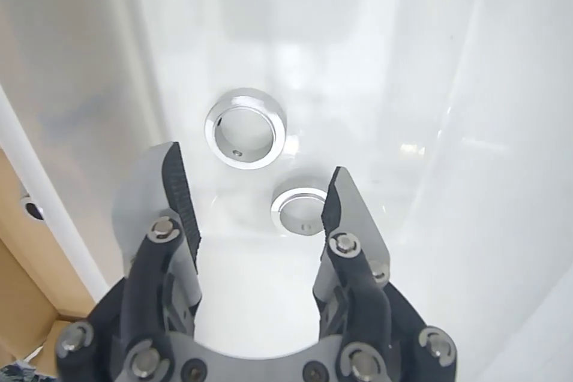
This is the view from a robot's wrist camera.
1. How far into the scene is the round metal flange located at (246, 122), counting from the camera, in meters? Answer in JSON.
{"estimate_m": 0.182}
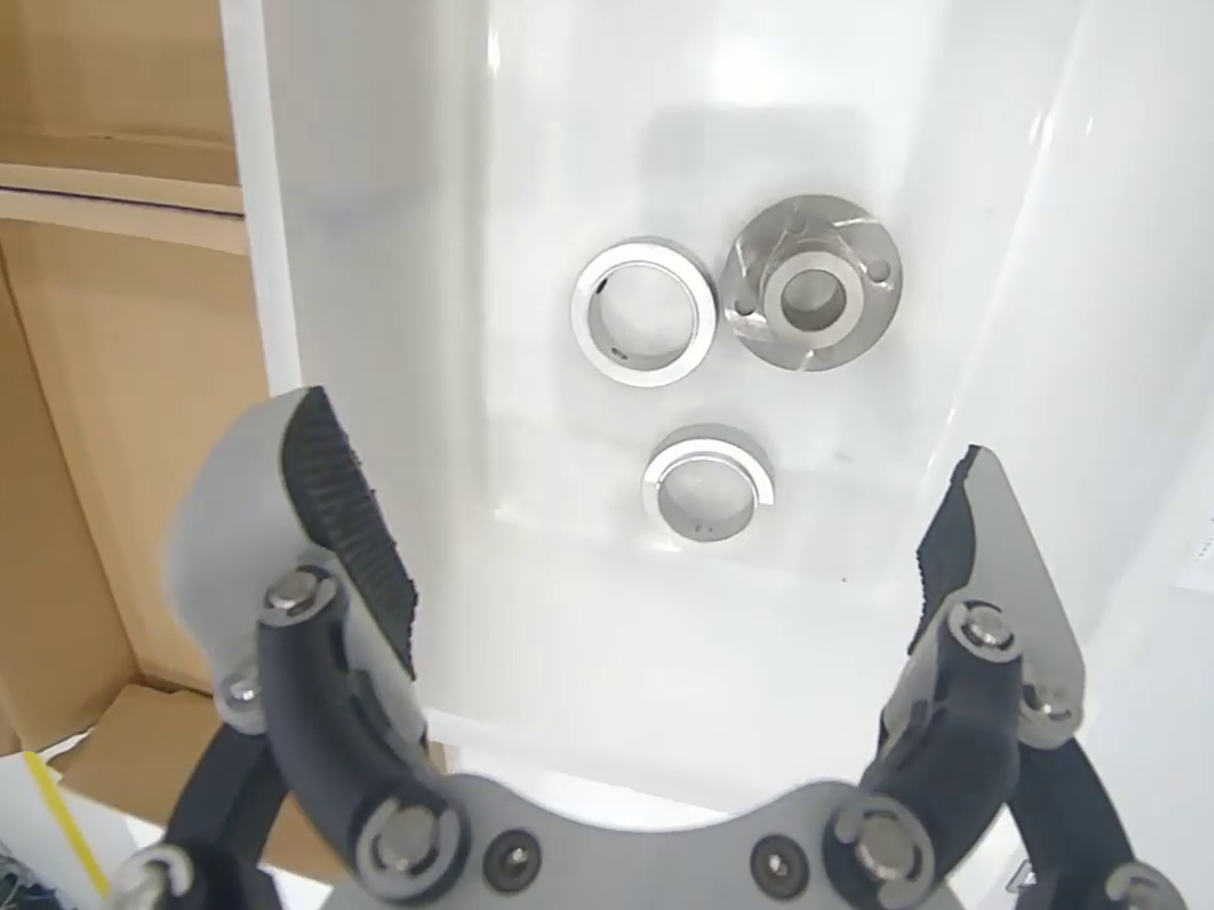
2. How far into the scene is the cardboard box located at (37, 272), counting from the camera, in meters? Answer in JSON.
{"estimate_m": 0.263}
